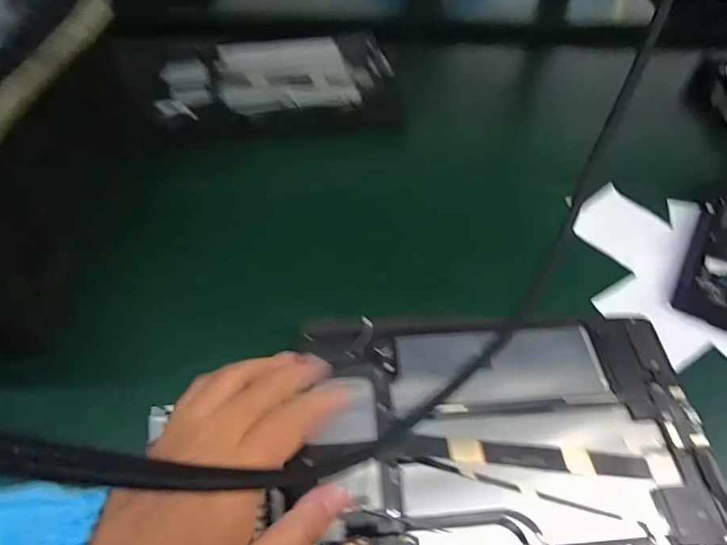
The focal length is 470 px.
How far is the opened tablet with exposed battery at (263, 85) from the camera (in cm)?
48.8
